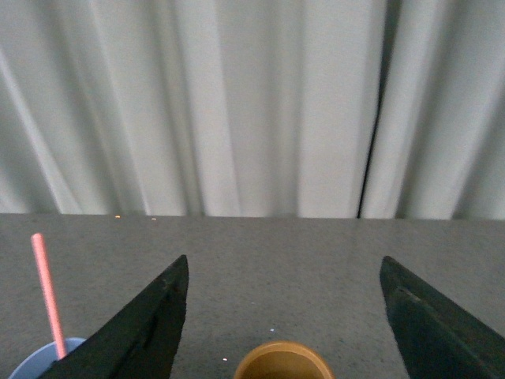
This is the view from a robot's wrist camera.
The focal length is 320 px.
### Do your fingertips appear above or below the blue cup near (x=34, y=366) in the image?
above

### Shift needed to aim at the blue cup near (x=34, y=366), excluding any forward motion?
21.4 cm to the left / 21.8 cm down

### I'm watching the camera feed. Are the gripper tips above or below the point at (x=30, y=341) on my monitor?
above

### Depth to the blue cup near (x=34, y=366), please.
29.3 cm

